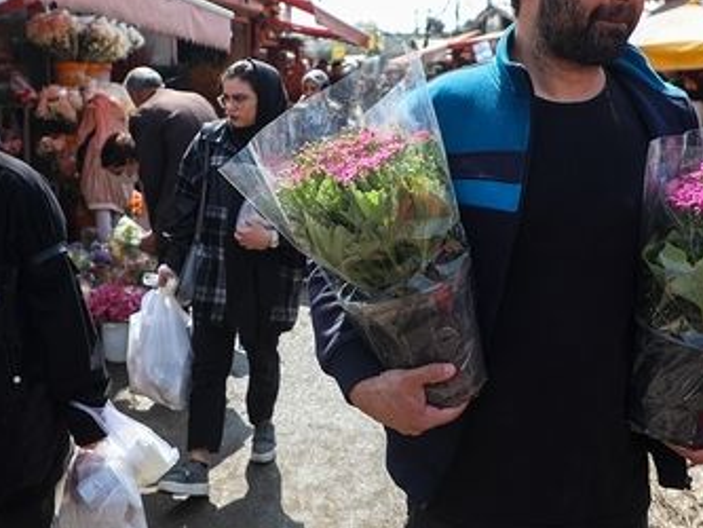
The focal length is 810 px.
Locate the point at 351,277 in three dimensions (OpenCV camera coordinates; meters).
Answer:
(0.00, 0.02, 1.53)

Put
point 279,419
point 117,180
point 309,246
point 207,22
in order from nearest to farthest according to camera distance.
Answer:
point 309,246
point 279,419
point 117,180
point 207,22

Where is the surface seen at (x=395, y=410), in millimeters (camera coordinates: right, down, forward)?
(84, 279, 1588)

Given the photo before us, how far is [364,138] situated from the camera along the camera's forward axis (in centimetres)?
157

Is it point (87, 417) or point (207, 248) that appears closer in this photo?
point (87, 417)

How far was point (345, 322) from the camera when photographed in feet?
5.63

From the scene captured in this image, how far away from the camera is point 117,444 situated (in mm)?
2337

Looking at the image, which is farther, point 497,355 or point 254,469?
point 254,469

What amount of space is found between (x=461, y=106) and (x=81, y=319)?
47.2 inches

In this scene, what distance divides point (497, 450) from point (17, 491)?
4.15 feet

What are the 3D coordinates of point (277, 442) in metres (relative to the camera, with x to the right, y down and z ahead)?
(-0.39, 0.93, 4.32)

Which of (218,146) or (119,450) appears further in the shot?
(218,146)

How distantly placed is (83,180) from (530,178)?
6.28 metres

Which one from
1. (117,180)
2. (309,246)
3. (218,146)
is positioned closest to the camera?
(309,246)

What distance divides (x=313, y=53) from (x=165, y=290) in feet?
91.1

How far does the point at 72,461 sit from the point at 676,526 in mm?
2633

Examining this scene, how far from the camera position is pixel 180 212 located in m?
3.73

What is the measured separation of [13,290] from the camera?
2102 mm

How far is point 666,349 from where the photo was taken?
5.27ft

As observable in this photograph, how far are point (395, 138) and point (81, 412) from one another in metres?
1.27

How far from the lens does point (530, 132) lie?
1.67 m

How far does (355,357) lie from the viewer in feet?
5.54

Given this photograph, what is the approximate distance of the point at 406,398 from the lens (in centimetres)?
157
